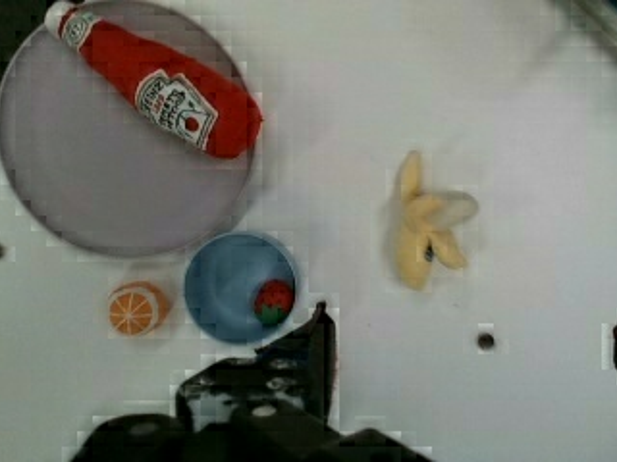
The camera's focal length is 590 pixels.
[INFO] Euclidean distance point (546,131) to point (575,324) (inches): 7.6
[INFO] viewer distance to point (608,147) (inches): 22.5
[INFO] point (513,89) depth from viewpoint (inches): 23.0
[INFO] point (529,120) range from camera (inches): 22.9
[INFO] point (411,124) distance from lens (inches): 23.3
